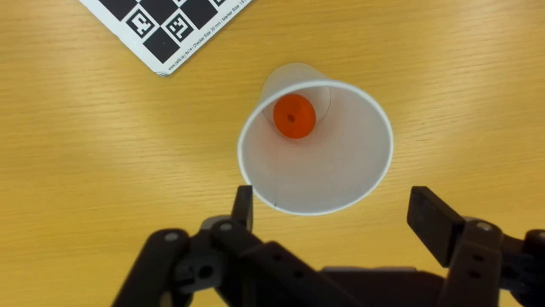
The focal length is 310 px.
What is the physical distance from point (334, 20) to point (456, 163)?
0.630 feet

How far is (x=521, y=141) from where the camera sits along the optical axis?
12.15 inches

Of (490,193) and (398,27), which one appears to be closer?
(398,27)

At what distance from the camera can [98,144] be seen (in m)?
0.287

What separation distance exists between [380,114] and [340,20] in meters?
0.119

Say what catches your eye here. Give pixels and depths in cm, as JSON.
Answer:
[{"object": "orange disc", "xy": [297, 120], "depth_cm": 26.6}]

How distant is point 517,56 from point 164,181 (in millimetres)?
339

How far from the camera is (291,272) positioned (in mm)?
86

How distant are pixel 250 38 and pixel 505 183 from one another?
1.003 ft

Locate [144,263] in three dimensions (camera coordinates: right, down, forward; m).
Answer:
(-0.039, 0.033, 0.095)

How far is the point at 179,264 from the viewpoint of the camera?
103 mm

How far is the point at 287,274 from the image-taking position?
8.5 centimetres

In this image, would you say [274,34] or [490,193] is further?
[490,193]

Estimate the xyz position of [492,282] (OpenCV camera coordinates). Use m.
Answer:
(0.058, 0.034, 0.083)

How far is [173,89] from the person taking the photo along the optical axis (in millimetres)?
265

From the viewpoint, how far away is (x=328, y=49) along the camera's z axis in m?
0.256

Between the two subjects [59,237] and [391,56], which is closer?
[391,56]

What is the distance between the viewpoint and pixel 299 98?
10.33 inches
